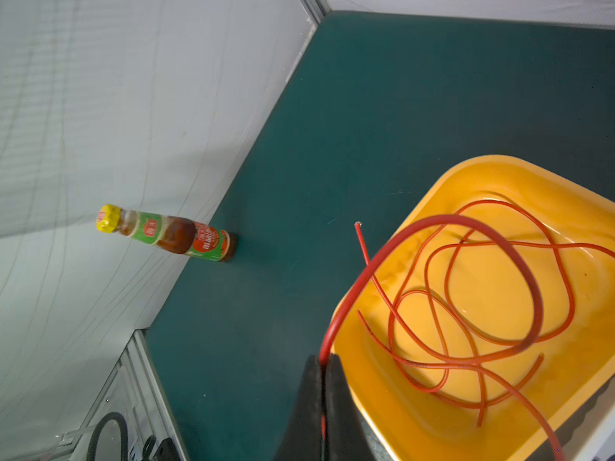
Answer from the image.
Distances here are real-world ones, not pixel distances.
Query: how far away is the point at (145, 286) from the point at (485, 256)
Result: 23.4 in
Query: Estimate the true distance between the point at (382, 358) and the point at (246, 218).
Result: 12.3 in
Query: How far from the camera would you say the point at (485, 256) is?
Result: 10.0 in
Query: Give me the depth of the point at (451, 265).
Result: 10.5 in
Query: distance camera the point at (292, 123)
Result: 18.5 in
